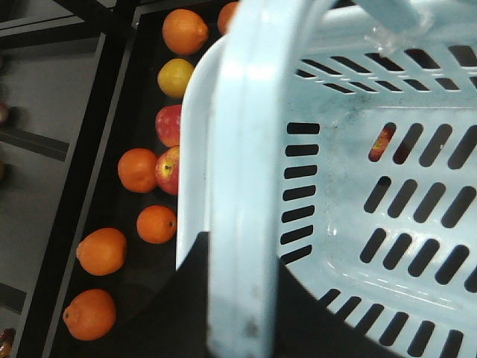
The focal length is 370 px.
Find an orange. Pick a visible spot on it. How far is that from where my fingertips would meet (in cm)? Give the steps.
Where the fingertips would meet: pixel (230, 255), depth ≈ 12.0 cm
Orange: pixel (90, 315), depth ≈ 69.3 cm
Ahead = object depth − fingertip depth = 69.3 − 12.0 = 57.3 cm
Right of the fingertips ≈ -26.0 cm
Down from the fingertips ≈ 25.3 cm
Distance = √(ahead² + right² + down²) = √(57.3² + (-26.0)² + 25.3²) = 67.8 cm
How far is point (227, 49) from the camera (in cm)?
7.7
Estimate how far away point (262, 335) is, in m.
0.064
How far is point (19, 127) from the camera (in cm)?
109.4
